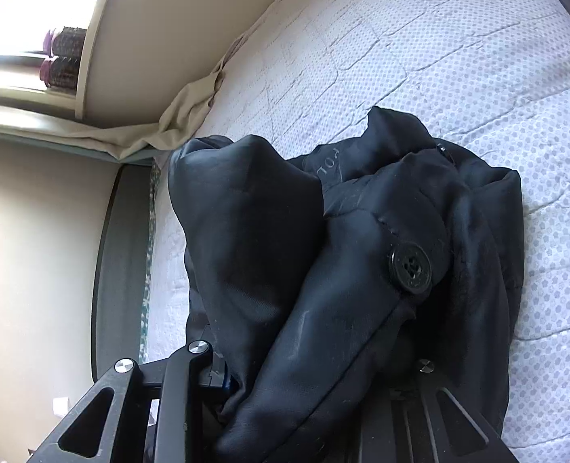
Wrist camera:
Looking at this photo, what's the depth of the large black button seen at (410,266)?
around 6.9 cm

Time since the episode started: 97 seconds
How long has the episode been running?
97 seconds

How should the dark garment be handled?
Grip the fabric gently and lift it slowly so it doesn't snag or tear.

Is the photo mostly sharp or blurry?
Mostly sharp

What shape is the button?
Round

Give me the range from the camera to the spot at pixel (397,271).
around 6.7 cm

